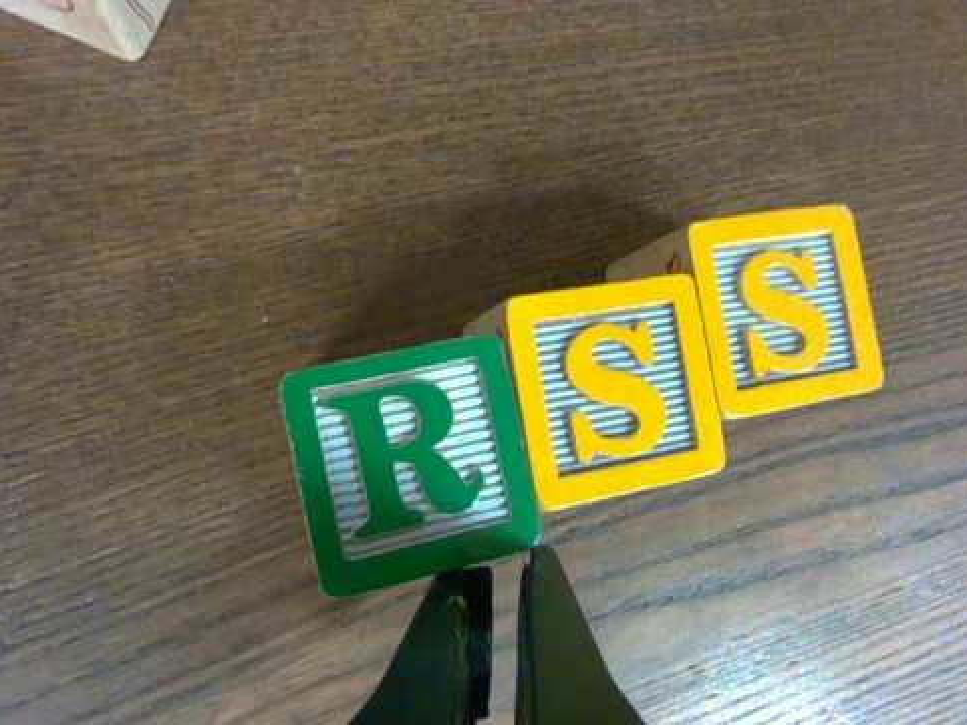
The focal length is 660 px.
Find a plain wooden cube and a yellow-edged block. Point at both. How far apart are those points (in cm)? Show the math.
Plain wooden cube: at (127, 29), depth ≈ 10.6 cm
Yellow-edged block: at (603, 341), depth ≈ 9.4 cm
Difference across the image ≈ 9.1 cm
Depth difference = 10.6 - 9.4 = 1.2 cm
Straight-line distance = √(difference across the image² + depth difference²) = √(9.1² + 1.2²) = 9.2 cm
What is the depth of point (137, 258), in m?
0.110
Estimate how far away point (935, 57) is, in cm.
15.3
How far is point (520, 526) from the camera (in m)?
0.089
